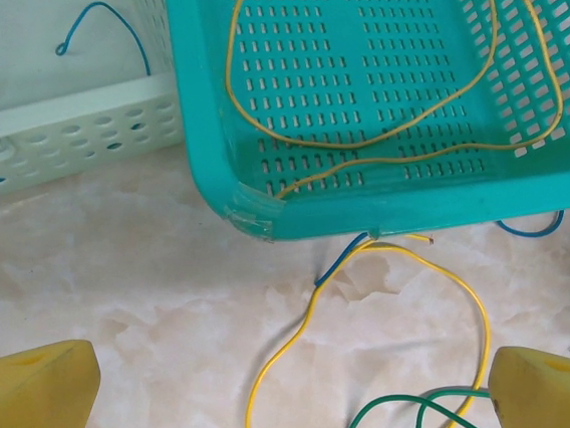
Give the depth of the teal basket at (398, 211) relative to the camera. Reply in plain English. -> I'd estimate 14.8 centimetres.
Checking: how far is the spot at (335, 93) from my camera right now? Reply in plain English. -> 28.1 centimetres or so.
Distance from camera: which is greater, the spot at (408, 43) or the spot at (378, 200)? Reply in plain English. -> It would be the spot at (408, 43).
